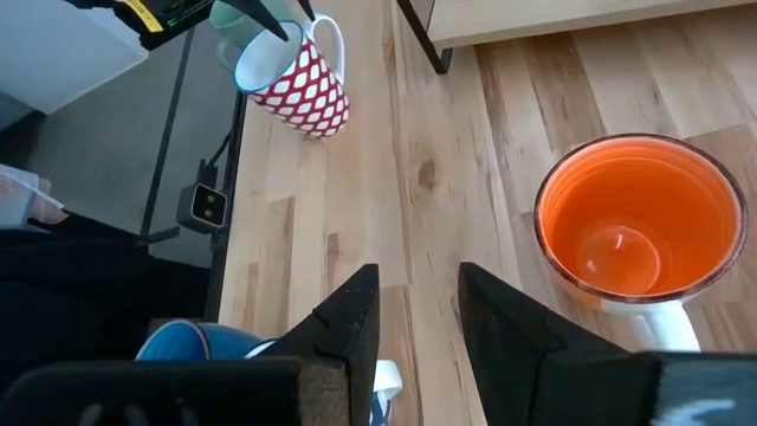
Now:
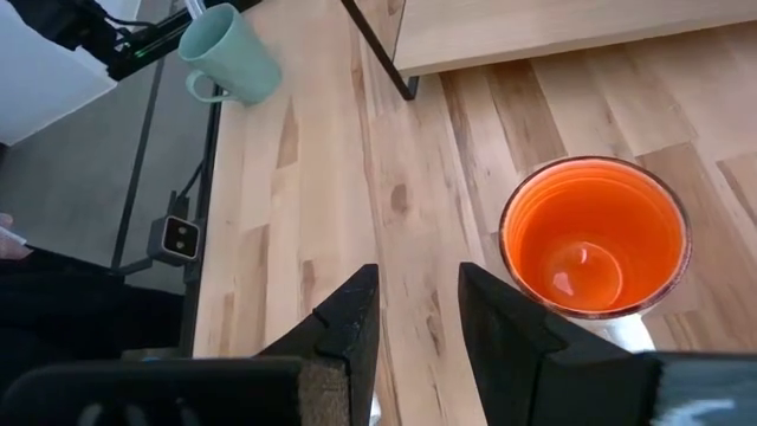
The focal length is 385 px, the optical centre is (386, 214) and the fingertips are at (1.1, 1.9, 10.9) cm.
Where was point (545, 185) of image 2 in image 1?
[585, 163]
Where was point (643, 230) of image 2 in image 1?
[690, 214]
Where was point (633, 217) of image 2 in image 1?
[680, 199]
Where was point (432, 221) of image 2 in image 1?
[460, 199]
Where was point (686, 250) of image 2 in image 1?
[740, 235]
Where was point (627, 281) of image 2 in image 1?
[667, 267]
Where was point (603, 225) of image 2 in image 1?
[645, 208]
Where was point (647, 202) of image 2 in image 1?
[697, 185]
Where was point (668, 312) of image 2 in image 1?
[708, 303]
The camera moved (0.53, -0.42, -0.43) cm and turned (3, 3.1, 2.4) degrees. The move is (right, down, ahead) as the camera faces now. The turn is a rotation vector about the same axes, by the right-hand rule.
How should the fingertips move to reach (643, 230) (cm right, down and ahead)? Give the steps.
Same point in image 1: (690, 214)
Lens distortion: small, but there's too little parallax to triangulate reliably
Depth: about 21.1 cm
Right of the camera = (x - centre x) * depth / focal length = (643 - 386) * 21.1 / 385 = 14.1 cm
Down from the camera = (y - centre y) * depth / focal length = (230 - 214) * 21.1 / 385 = 0.9 cm
Offset = (right, down, depth) - fingertips = (14.1, 0.9, 21.1) - (1.1, 1.9, 10.9) = (13.0, -1.0, 10.2) cm
Would the fingertips close on that exact spot? no
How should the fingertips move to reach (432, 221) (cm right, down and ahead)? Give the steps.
Same point in image 1: (460, 199)
Lens distortion: small
Without the rotation = (460, 199) rotated by (-3, -3.1, -2.4) degrees = (438, 217)
Shift in x = 438 - 432 = 6 px, too small to triangulate
Depth: about 34.9 cm
Right of the camera = (x - centre x) * depth / focal length = (432 - 386) * 34.9 / 385 = 4.2 cm
Down from the camera = (y - centre y) * depth / focal length = (221 - 214) * 34.9 / 385 = 0.6 cm
Offset = (right, down, depth) - fingertips = (4.2, 0.6, 34.9) - (1.1, 1.9, 10.9) = (3.1, -1.3, 24.0) cm
Would the fingertips close on that exact spot? no
